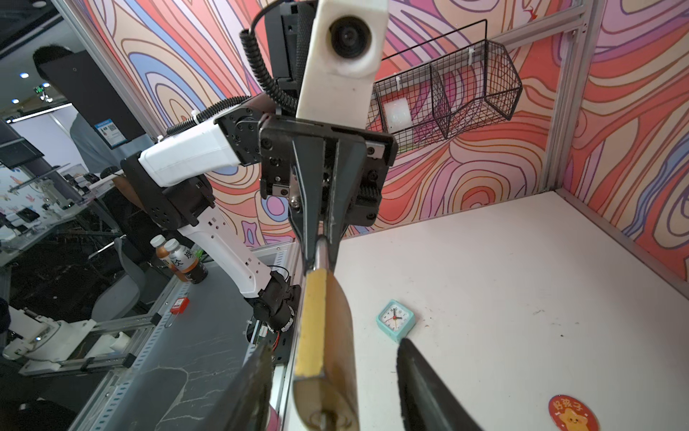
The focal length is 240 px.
Tell me the distance between the surface at (59,360) and the surface at (206,198). Measure in cm. Reply in plain English.
=> Looks like 80.4 centimeters.
depth from camera for the surface at (432,285)
Measure in cm. Reply in plain English.
=> 56.0 centimeters, roughly.
Is the surface at (59,360) at less than 200 centimeters from the camera? (Y/N)
=> Y.
